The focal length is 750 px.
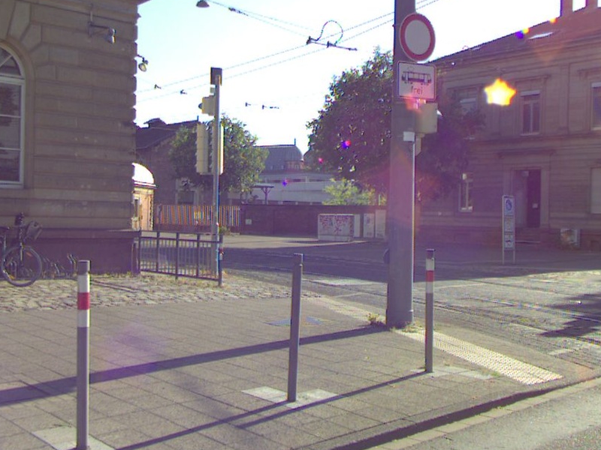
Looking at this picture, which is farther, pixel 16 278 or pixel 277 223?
pixel 277 223

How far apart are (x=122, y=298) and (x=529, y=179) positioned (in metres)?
33.2

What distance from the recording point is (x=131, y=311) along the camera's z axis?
9.70 m

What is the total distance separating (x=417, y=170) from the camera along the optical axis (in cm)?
3565

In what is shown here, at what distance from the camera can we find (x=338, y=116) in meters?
35.5

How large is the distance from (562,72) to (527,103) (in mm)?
2325

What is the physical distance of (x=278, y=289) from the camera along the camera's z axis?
13805 millimetres

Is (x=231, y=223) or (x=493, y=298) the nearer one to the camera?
(x=493, y=298)

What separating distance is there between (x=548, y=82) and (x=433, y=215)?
9.16 m

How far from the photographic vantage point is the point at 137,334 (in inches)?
315

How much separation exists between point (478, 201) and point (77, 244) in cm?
2984

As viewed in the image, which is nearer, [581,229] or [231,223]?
[581,229]

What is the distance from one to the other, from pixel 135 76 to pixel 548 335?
1011 centimetres

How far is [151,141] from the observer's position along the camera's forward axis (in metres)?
73.6

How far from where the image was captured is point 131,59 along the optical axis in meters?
15.8

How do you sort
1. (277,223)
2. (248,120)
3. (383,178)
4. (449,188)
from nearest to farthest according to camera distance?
(383,178) → (449,188) → (248,120) → (277,223)

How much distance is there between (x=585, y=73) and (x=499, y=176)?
6299 millimetres

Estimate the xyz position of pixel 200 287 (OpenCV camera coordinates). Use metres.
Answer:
(-1.79, 1.08, 13.16)

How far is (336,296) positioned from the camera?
521 inches

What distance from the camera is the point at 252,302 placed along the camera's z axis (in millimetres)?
11333

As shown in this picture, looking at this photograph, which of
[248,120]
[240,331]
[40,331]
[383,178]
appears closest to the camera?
[40,331]

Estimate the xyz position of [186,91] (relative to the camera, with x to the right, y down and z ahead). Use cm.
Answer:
(-401, -451, 2569)

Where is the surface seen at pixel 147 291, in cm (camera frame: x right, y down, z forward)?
(-256, 107, 1221)
